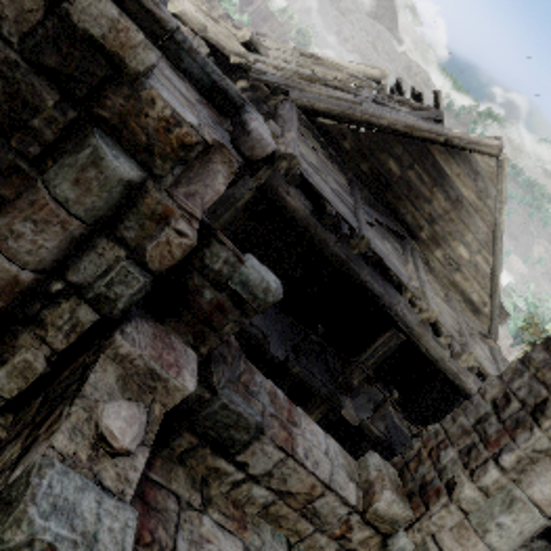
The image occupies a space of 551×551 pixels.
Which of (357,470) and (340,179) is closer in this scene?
(357,470)

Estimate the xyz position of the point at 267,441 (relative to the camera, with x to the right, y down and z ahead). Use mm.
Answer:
(-52, 1767, 7198)

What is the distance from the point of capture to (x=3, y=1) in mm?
4363

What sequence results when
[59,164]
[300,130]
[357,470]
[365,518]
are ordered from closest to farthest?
1. [59,164]
2. [365,518]
3. [357,470]
4. [300,130]

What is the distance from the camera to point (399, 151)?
14790 millimetres

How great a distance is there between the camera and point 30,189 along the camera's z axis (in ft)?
15.6

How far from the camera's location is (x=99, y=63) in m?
4.55

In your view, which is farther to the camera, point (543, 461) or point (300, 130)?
point (300, 130)

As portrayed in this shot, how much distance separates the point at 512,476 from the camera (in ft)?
24.4

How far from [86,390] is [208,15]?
619 inches

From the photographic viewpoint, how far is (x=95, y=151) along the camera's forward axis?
4.57 m

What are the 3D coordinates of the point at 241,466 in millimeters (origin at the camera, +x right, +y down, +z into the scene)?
(-321, 2053, 7293)

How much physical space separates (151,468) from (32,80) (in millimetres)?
3777

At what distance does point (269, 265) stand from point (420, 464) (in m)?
7.39

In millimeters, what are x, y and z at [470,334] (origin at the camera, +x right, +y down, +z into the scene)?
(4740, 1415, 15656)

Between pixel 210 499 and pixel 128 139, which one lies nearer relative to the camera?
pixel 128 139

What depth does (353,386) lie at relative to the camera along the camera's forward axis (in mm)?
14006

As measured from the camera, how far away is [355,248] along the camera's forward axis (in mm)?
12877

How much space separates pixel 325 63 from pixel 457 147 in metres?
7.43

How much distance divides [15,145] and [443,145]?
1171 centimetres

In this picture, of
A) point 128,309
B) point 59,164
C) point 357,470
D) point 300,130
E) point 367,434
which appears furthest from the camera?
point 367,434

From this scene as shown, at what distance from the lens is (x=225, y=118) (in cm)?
640

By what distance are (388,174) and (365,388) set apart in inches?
207
